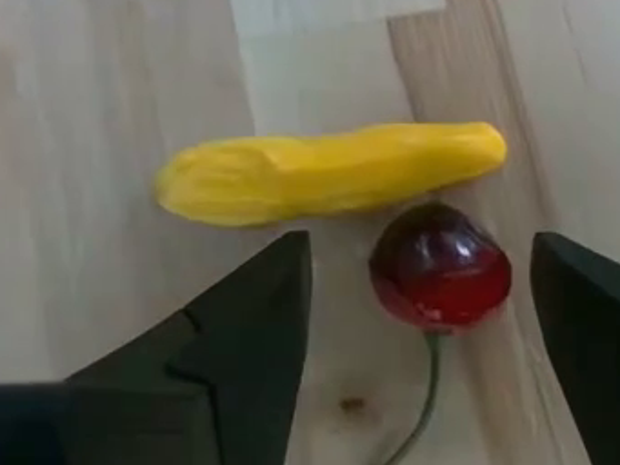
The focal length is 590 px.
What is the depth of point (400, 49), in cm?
12.2
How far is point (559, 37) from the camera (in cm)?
12.5
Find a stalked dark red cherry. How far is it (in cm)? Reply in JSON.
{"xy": [442, 275], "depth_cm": 10.1}
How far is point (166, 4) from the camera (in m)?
0.120
